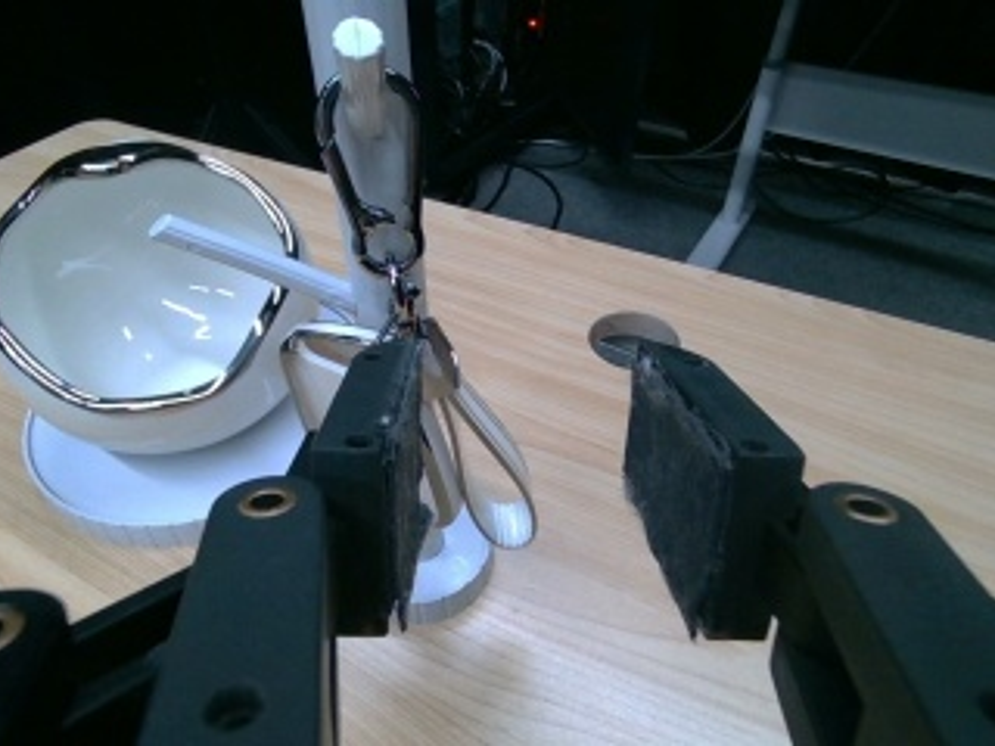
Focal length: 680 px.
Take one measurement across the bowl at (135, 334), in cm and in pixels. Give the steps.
Physical size ≈ 12.6 cm
Edge pixels: (90, 439), (195, 153)
Size in the image = √((195 − 90)² + (439 − 153)²) = 305 px
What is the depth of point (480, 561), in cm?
26.0
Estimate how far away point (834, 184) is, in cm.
178.1
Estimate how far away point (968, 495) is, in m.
0.29
